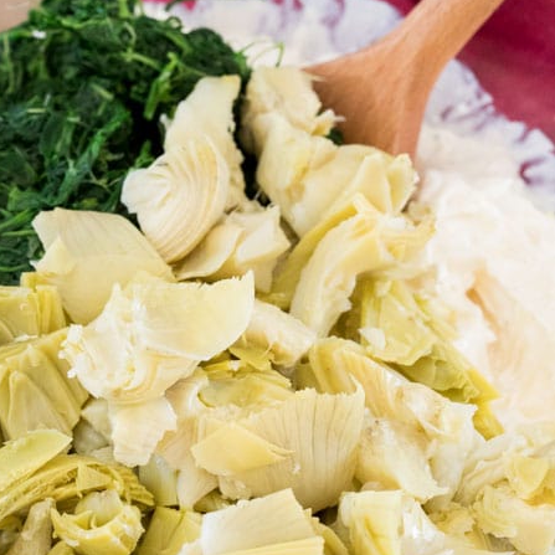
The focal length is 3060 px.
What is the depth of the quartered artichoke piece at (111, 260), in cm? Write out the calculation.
Endpoints: (40, 275), (134, 225)
Actual size ≈ 2.4 cm
Size in the image = √((134 − 40)² + (275 − 225)²) = 106 px
Distance = focal length × actual size ÷ size in the image = 3060 × 2.4 ÷ 106 = 69.3 cm
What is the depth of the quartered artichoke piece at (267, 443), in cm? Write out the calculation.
Endpoints: (192, 449), (358, 449)
Actual size ≈ 3.5 cm
Size in the image = 358 − 192 = 166 px
Distance = focal length × actual size ÷ size in the image = 3060 × 3.5 ÷ 166 = 64.5 cm
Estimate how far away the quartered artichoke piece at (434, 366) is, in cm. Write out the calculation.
Endpoints: (344, 318), (500, 429)
Actual size ≈ 4.2 cm
Size in the image = √((500 − 344)² + (429 − 318)²) = 191 px
Distance = focal length × actual size ÷ size in the image = 3060 × 4.2 ÷ 191 = 67.3 cm
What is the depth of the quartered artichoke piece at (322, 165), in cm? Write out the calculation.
Endpoints: (247, 84), (402, 210)
Actual size ≈ 4.6 cm
Size in the image = √((402 − 247)² + (210 − 84)²) = 200 px
Distance = focal length × actual size ÷ size in the image = 3060 × 4.6 ÷ 200 = 70.4 cm
